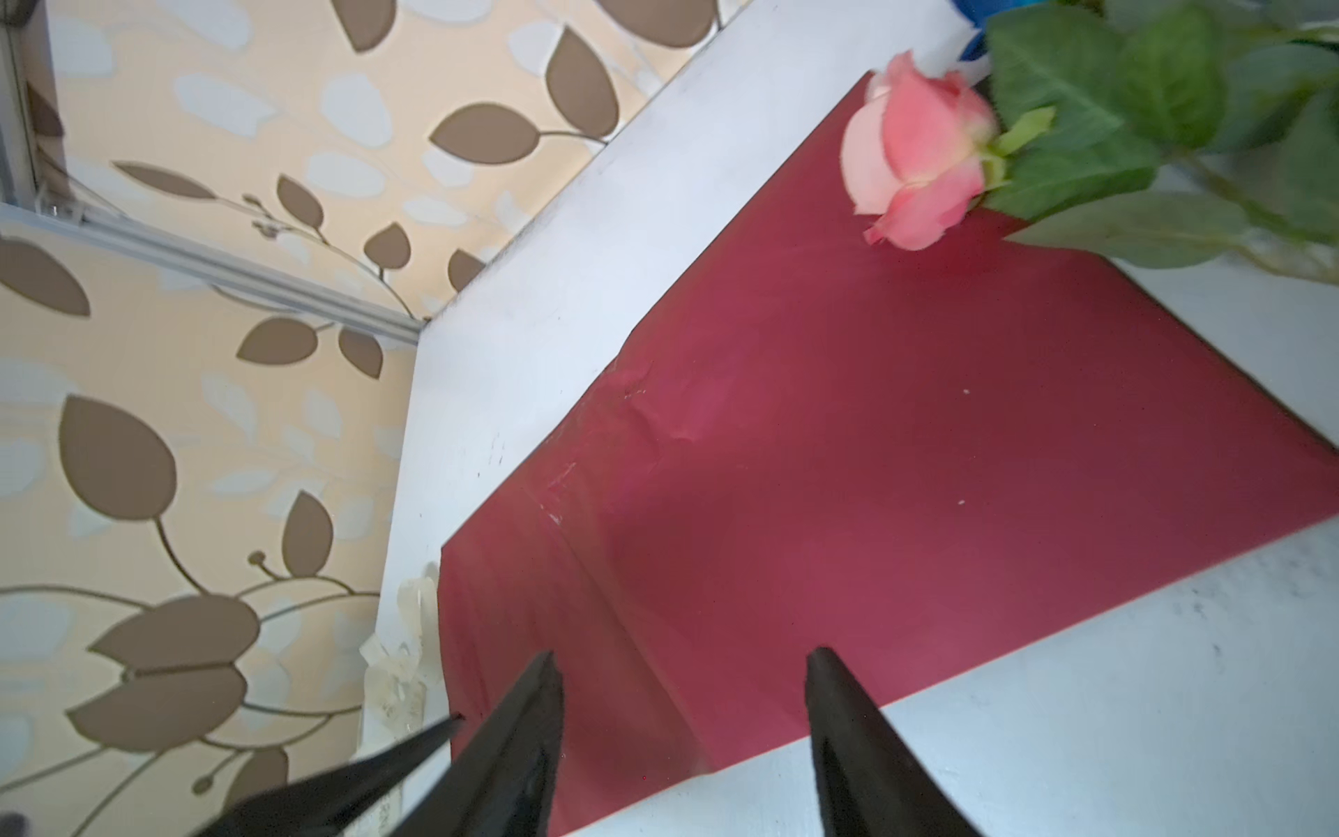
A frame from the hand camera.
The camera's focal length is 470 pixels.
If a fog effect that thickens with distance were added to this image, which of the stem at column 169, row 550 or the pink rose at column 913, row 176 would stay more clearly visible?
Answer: the pink rose
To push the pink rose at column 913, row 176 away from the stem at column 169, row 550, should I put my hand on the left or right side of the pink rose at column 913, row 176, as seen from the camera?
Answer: left
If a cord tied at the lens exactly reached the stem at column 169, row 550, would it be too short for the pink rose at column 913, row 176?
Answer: no
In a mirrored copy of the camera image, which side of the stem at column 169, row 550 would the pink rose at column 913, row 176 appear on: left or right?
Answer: left
